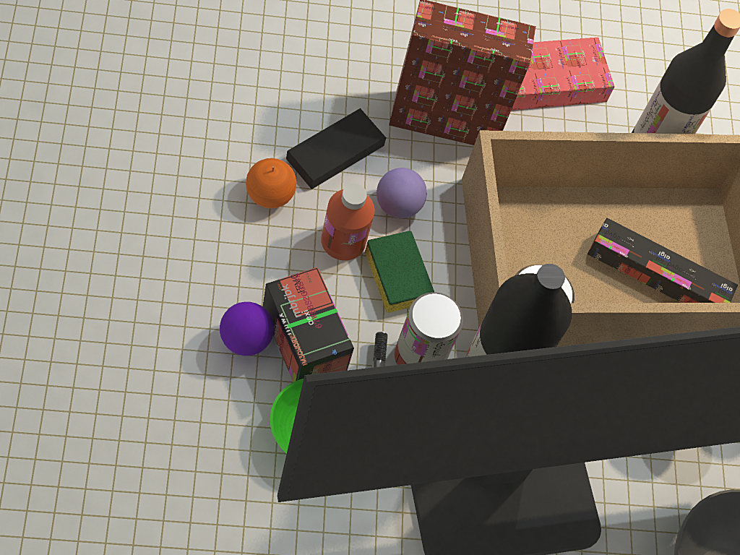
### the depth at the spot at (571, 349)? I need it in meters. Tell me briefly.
About 1.21m from the camera.

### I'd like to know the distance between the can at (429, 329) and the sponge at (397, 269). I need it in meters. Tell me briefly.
My estimate is 0.16m.

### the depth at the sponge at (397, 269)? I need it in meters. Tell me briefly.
Estimated at 1.68m.

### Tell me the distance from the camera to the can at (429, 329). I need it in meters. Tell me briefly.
Roughly 1.55m.

